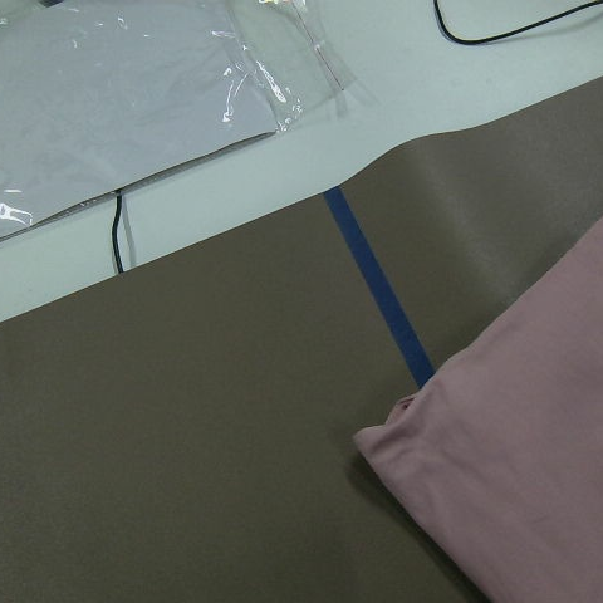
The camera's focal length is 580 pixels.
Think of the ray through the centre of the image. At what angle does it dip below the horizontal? 59°
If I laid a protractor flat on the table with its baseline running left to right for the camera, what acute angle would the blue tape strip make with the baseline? 70°
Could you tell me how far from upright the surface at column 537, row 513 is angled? 90°
